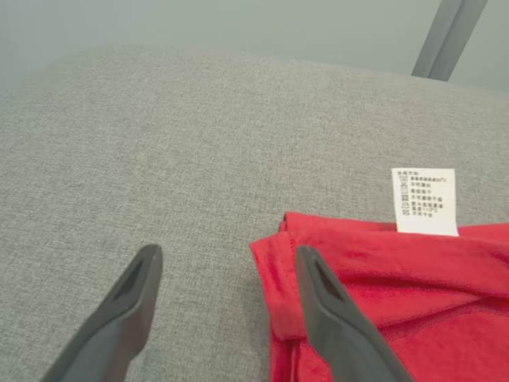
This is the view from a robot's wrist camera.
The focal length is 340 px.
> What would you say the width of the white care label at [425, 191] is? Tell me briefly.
The physical width of the white care label at [425, 191] comes out to 2.5 cm.
